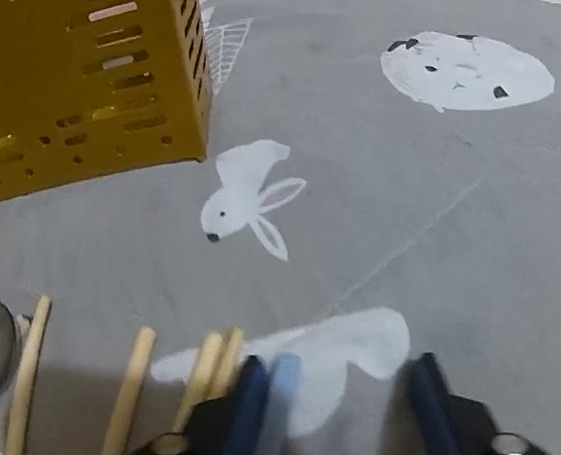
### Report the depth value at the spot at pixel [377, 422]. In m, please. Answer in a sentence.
The camera is separated from the spot at pixel [377, 422] by 0.107 m.

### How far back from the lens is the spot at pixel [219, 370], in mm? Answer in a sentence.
From the lens, the spot at pixel [219, 370] is about 121 mm away.

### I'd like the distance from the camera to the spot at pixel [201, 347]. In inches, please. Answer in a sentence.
From the viewpoint of this photo, the spot at pixel [201, 347] is 5.0 in away.

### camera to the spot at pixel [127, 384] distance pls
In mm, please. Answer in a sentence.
The range from the camera to the spot at pixel [127, 384] is 120 mm.

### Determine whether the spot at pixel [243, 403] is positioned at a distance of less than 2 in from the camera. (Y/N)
N

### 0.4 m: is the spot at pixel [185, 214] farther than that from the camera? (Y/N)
N

